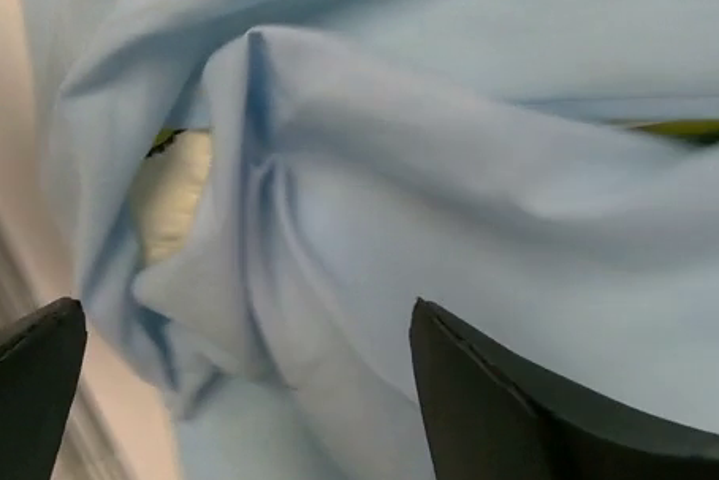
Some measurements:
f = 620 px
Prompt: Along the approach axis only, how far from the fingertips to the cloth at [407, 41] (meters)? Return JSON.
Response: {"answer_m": 0.100}

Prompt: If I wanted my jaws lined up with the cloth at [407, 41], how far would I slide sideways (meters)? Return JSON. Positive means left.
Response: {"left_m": -0.050}

